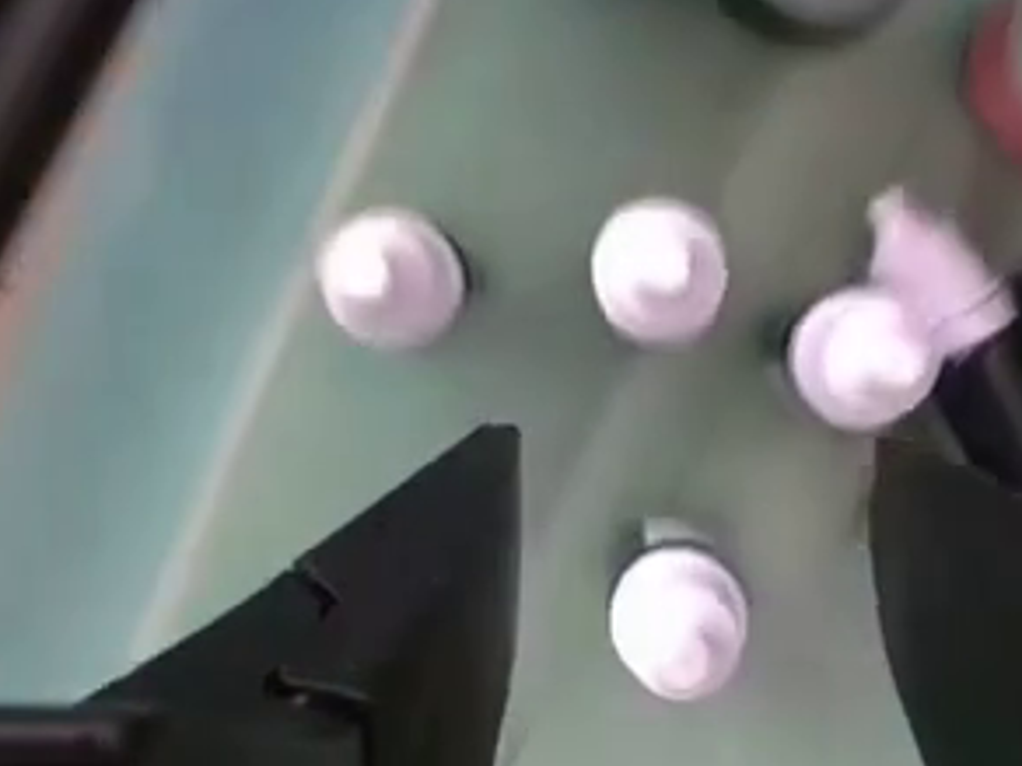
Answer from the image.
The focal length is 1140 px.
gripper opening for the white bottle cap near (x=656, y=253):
1.7 centimetres
